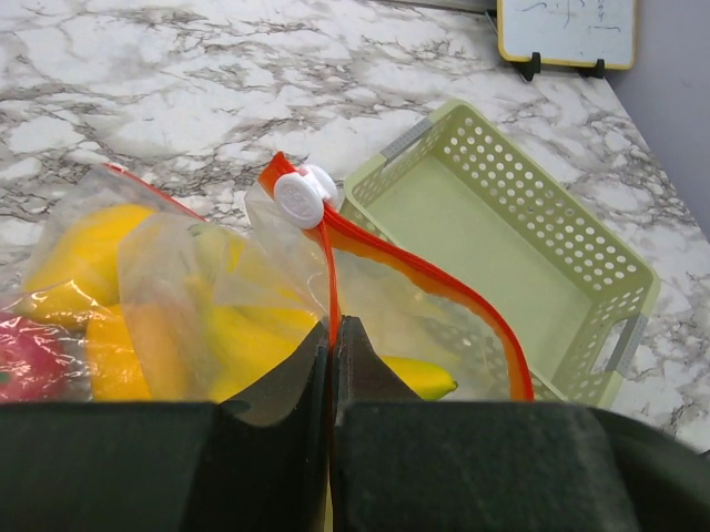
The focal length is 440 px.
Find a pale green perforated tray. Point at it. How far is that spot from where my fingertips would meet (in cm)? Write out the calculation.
Where the fingertips would meet: at (337, 326), depth ≈ 14.9 cm
Pale green perforated tray: at (449, 193), depth ≈ 51.8 cm
Ahead = object depth - fingertip depth = 51.8 - 14.9 = 36.9 cm
Right of the fingertips ≈ 11.5 cm
Down from the fingertips ≈ -11.2 cm
Straight-line distance = sqrt(ahead^2 + right^2 + down^2) = sqrt(36.9^2 + 11.5^2 + (-11.2)^2) = 40.2 cm
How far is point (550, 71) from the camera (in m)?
0.71
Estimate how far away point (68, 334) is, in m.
0.28
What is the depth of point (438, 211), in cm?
50.1
